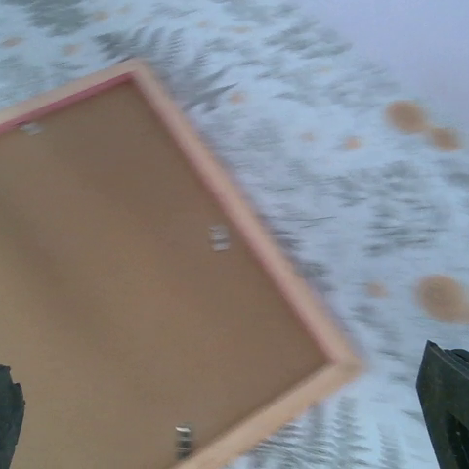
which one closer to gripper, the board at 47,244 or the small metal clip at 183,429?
The nearer one: the small metal clip.
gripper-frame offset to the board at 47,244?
The gripper should go 0.138 m left, 0.074 m down and 0.220 m forward.
